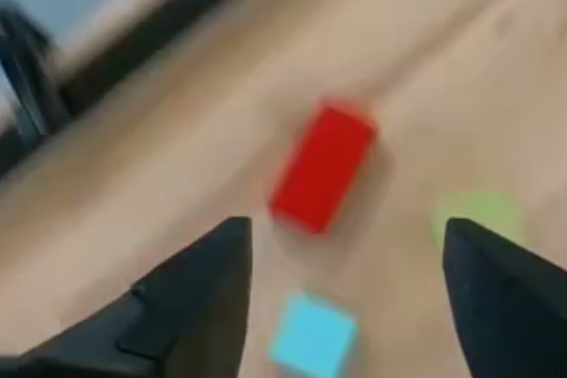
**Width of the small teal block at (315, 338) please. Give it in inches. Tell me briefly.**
I'd estimate 1.3 inches.

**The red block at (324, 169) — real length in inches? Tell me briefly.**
Somewhere around 2.3 inches.

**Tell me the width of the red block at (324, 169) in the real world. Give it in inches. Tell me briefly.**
Around 1.2 inches across.

